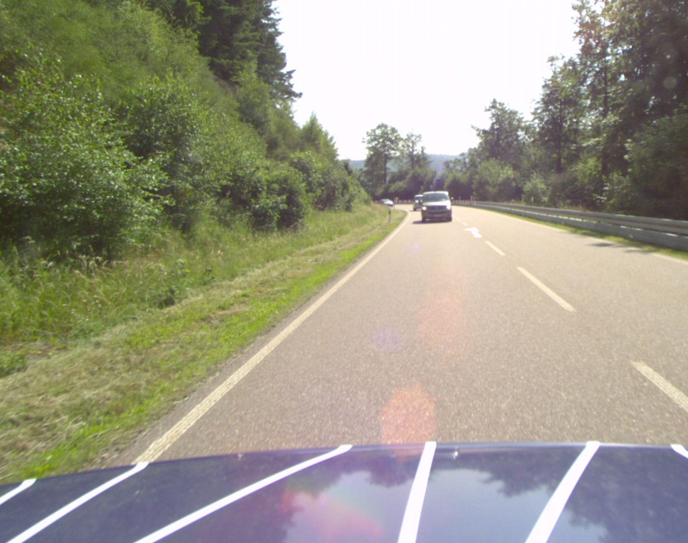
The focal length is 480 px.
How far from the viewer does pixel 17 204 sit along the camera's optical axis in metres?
8.62

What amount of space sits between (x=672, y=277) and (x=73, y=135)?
11374mm

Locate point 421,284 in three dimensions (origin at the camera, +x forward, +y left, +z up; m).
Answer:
(9.31, -1.58, -0.25)

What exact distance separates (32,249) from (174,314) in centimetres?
240

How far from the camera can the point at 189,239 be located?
12597 millimetres

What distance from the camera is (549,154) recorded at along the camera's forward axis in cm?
6086

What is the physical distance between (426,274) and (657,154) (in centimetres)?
1086

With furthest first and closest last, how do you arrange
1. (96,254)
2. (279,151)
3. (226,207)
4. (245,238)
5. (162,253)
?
(279,151), (226,207), (245,238), (162,253), (96,254)

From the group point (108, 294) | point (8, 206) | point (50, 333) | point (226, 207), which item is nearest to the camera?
point (50, 333)

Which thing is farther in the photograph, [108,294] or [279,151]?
[279,151]

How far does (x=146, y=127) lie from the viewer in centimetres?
1171

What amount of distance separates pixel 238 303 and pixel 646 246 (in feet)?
36.4

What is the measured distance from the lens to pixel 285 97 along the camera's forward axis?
199 feet

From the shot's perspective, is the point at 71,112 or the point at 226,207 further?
the point at 226,207

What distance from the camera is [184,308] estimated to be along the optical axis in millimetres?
8786

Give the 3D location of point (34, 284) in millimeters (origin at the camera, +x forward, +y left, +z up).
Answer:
(8030, 4343, -107)

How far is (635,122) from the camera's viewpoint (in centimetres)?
2794

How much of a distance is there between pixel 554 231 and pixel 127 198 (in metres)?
16.0

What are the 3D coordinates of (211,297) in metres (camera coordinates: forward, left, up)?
(9.70, 2.31, -0.41)

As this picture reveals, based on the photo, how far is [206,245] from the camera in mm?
12859

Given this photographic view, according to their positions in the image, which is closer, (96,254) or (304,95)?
(96,254)

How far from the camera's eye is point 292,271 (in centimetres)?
1209

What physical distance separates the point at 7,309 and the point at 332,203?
2374cm
